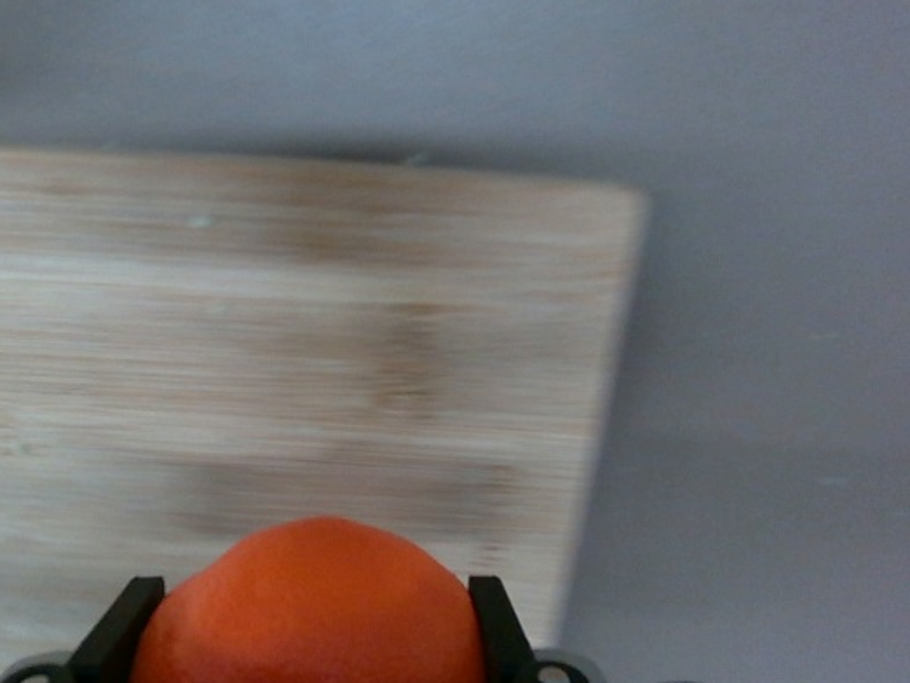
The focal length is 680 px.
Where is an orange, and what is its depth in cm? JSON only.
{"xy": [326, 640], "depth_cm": 11.6}
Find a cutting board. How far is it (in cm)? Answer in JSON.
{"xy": [91, 366], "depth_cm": 19.5}
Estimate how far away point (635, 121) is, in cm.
18.0
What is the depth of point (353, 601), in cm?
12.2
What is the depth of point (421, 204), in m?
0.176
